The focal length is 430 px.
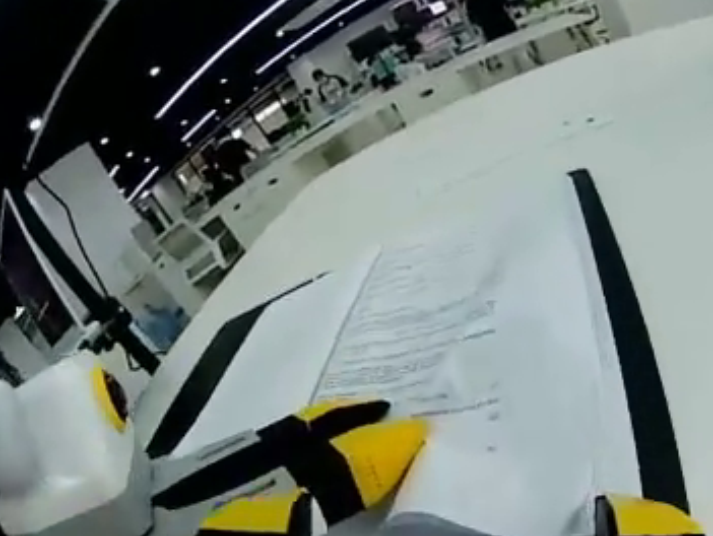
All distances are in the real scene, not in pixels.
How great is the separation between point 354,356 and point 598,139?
12.23 inches

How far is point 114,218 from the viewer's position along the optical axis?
4437 millimetres

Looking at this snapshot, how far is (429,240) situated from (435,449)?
0.21 metres

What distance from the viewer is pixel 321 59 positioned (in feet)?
20.01

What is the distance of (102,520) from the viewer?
105mm

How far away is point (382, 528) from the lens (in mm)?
148

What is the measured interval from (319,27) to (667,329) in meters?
6.87

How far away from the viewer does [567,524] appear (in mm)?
104

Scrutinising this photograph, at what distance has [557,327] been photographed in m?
0.18

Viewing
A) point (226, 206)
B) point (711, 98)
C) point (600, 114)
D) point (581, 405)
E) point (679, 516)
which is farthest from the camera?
point (226, 206)

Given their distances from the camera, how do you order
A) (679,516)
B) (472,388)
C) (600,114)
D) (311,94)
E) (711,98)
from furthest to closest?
(311,94) > (600,114) > (711,98) > (472,388) > (679,516)

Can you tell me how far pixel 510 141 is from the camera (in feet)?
1.63

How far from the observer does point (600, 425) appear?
0.420ft

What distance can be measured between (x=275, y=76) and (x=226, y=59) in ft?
2.95

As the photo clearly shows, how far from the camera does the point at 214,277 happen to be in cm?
341.3

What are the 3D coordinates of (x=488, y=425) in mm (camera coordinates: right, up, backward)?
(53, -64, -160)

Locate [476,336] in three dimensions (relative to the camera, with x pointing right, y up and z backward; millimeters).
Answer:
(62, -35, -216)

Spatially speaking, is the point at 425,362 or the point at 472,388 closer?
the point at 472,388

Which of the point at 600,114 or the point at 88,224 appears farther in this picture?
the point at 88,224

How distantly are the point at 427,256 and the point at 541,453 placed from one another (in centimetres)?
21.1

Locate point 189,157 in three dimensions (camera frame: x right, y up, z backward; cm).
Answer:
(-239.6, 158.2, -564.3)

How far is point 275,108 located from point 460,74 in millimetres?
4245

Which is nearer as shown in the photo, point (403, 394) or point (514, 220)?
point (403, 394)
